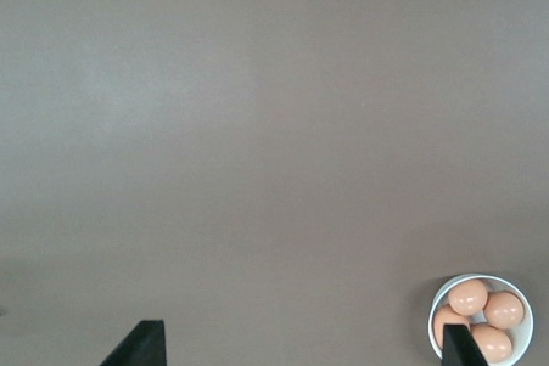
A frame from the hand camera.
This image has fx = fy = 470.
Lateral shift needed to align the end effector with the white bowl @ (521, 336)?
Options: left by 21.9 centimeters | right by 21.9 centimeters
right by 21.9 centimeters
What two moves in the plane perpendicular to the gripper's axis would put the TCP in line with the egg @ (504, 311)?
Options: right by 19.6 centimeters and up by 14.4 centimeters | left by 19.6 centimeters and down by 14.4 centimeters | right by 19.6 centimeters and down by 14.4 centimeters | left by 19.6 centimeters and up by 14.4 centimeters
right by 19.6 centimeters and down by 14.4 centimeters
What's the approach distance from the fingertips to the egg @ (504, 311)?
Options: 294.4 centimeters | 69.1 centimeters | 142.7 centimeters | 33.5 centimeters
33.5 centimeters
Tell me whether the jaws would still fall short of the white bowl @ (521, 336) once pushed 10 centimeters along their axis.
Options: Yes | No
Yes
